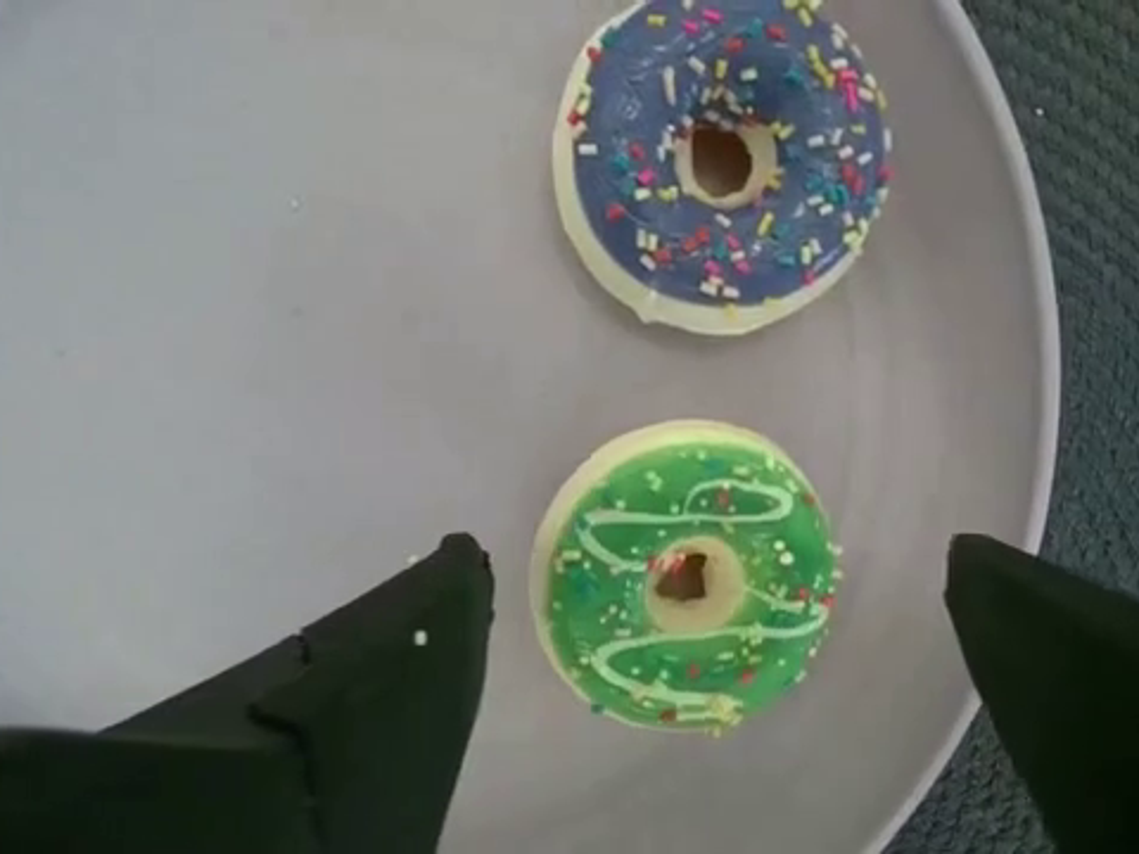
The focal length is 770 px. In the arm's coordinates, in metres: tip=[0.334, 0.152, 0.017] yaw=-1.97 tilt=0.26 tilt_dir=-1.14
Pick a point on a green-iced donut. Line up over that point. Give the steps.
Green-iced donut: at (686, 577)
Where the gripper would land: (721, 561)
Gap right in the image ~ -0.005 m
Gap up in the image ~ -0.003 m
Image right, in the arm's axes = (cos(yaw), sin(yaw)) = (cos(-1.97), sin(-1.97)) = (-0.389, -0.921)
Image up, in the arm's axes = (-sin(yaw), cos(yaw)) = (0.921, -0.389)
Move = gap right * image right + gap up * image up = -0.005 * (-0.389, -0.921) + (-0.003) * (0.921, -0.389) = (-0.001, 0.006) m
Goal = tip + move = (0.334, 0.152) + (-0.001, 0.006) = (0.333, 0.158) m
Length of the move = sqrt((-0.001)**2 + 0.006**2) = 0.006 m
Lined up already (within 0.02 m)? 0.006 < 0.02, so yes
